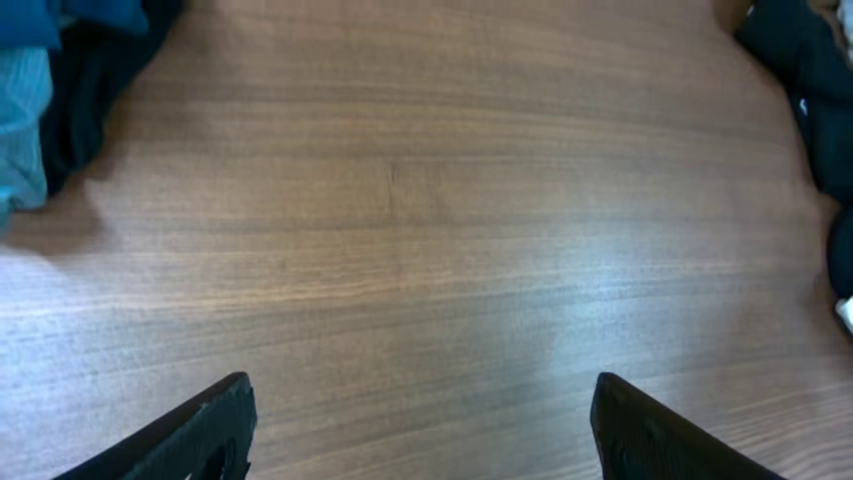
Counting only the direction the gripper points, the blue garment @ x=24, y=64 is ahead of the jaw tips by 141 millimeters.
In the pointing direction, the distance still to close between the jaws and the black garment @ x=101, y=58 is 181 millimeters.
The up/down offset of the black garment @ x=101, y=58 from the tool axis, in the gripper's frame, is 59 millimeters up.
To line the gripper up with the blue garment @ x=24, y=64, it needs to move 184 millimeters to the left.
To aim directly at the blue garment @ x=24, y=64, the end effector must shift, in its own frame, up.
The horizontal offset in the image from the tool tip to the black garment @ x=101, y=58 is 176 millimeters to the left.
